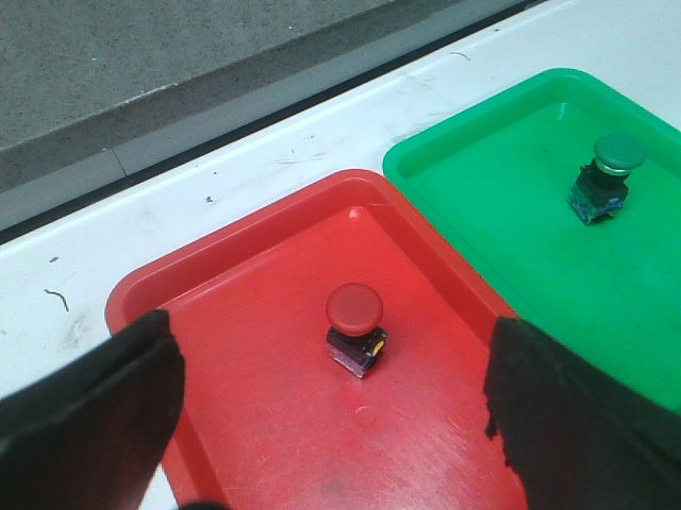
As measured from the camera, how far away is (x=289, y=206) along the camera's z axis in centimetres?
46.0

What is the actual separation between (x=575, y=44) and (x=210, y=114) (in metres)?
0.443

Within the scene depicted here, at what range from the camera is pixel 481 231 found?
470 millimetres

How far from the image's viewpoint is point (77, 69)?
48.9 centimetres

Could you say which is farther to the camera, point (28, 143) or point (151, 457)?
point (28, 143)

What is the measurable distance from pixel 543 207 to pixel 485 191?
0.053m

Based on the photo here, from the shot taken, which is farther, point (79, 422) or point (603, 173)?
point (603, 173)

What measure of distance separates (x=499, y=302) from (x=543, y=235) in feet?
0.346

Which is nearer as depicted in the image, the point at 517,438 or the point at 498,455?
the point at 517,438

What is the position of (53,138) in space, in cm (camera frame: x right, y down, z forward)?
(-24.2, -7.8, 44.3)

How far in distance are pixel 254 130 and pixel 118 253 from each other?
0.651 feet

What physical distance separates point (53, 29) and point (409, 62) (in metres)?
0.387

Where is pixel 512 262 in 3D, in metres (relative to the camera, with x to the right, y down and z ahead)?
(0.146, 0.027, 0.447)

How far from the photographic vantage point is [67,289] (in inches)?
17.93

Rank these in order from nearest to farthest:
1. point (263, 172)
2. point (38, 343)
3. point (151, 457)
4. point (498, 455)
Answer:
point (151, 457) < point (498, 455) < point (38, 343) < point (263, 172)

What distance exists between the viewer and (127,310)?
0.409m

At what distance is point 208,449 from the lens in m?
0.365

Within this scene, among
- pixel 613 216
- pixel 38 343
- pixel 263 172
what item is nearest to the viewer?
pixel 38 343

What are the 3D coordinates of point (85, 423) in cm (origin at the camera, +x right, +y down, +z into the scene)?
(-3.6, 2.7, 7.4)

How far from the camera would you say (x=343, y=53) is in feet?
1.820

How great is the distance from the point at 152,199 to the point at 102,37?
0.548 feet

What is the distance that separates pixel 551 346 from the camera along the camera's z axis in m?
0.092

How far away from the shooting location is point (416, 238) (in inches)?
17.26
